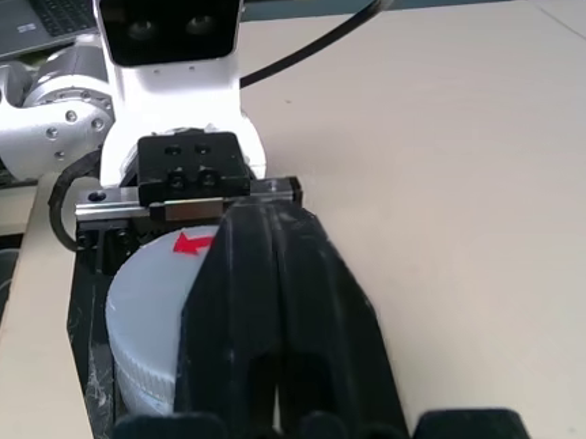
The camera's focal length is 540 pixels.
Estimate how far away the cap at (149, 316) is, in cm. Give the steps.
Physical size ≈ 4.3 cm
Endpoints: (127, 408), (169, 233)
Size in pixels = √((169 - 127)² + (408 - 233)²) = 180 px
Distance = focal length × physical size / size in pixels = 540 × 4.3 / 180 = 12.9 cm
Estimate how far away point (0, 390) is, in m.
0.30
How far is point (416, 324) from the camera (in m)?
0.33
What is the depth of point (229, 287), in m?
0.10
